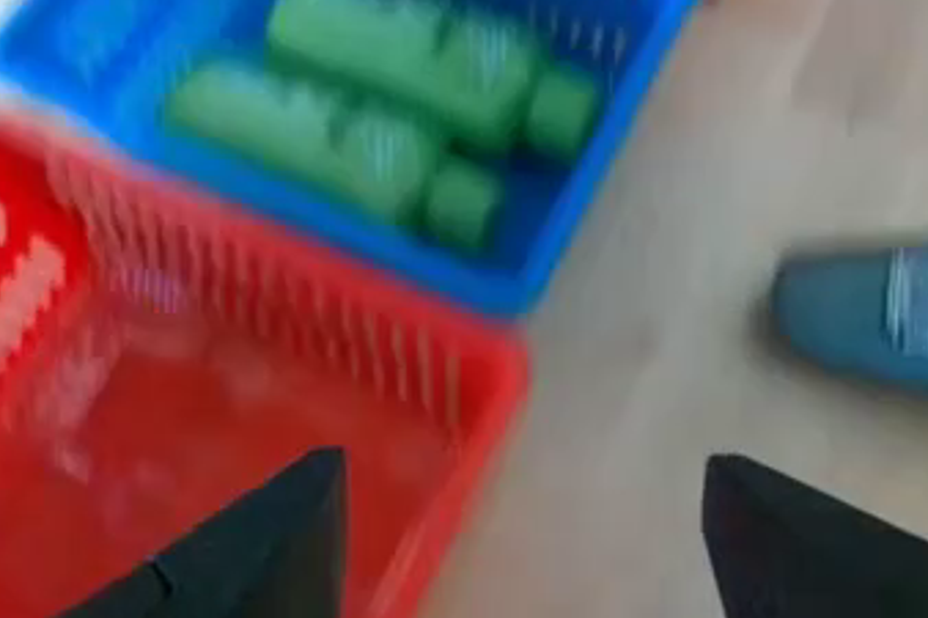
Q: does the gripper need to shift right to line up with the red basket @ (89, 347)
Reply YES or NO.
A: NO.
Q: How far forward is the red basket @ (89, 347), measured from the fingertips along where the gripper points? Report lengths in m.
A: 0.137 m.
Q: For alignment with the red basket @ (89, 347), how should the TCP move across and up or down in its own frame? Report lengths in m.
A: Left: 0.112 m / down: 0.034 m.
